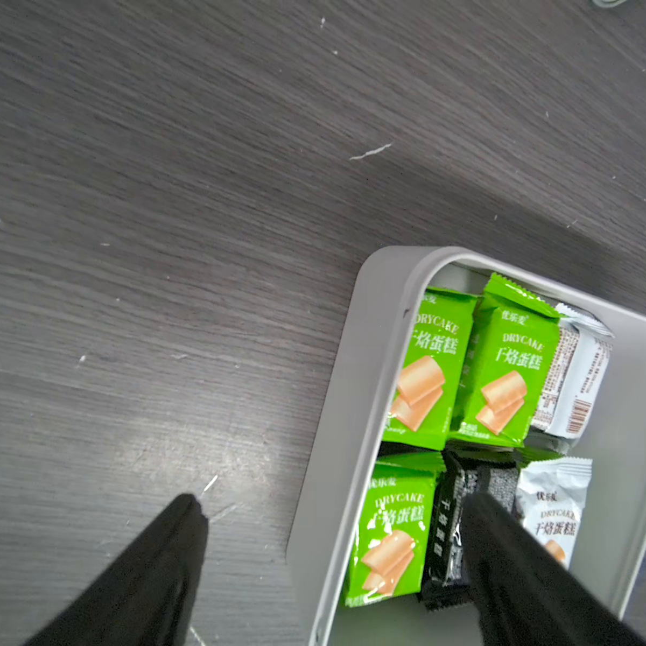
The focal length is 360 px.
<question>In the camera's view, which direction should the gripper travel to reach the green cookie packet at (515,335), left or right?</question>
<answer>right</answer>
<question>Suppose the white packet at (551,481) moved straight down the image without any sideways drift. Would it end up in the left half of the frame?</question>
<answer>no</answer>
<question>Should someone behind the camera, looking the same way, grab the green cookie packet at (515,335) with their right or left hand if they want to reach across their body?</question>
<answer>left</answer>
